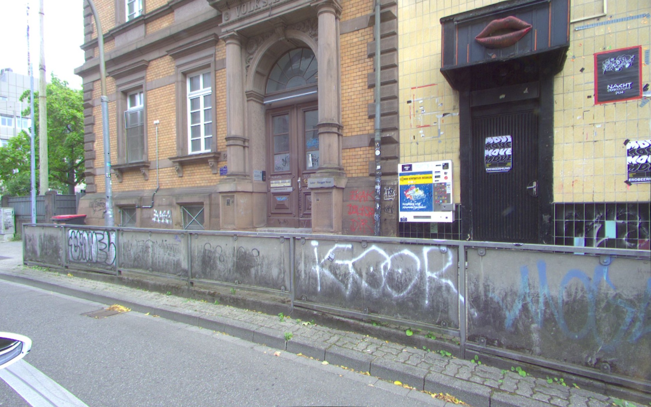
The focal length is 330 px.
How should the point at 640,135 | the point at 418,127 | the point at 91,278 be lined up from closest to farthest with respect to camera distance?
the point at 640,135
the point at 418,127
the point at 91,278

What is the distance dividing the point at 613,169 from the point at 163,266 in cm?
726

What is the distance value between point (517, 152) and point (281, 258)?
4.40 m

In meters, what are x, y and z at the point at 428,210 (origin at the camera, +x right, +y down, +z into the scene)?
(1.79, 0.02, 5.81)

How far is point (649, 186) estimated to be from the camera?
15.7 feet

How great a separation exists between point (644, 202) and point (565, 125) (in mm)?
1503

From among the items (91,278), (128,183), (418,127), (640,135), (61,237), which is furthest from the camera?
(128,183)

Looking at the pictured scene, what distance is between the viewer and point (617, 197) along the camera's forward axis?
498 cm

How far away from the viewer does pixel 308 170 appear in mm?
8135

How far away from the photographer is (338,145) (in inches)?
275

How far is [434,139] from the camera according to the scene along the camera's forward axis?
623cm

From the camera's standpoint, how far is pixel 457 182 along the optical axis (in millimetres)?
6084

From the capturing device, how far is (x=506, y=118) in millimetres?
5742

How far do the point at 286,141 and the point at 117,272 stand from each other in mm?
5563

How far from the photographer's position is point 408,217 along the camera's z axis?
19.7 ft

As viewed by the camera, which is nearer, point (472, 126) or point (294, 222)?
point (472, 126)

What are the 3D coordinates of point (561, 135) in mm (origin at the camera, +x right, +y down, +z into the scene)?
(3732, -1135, 5269)

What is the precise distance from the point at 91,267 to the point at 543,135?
8.77 meters

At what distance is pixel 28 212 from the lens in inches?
564

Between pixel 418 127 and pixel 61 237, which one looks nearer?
pixel 418 127

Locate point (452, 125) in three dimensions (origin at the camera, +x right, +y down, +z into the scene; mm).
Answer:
(2314, -1474, 6071)

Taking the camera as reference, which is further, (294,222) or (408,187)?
(294,222)

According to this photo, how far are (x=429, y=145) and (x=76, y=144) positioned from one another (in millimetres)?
28345
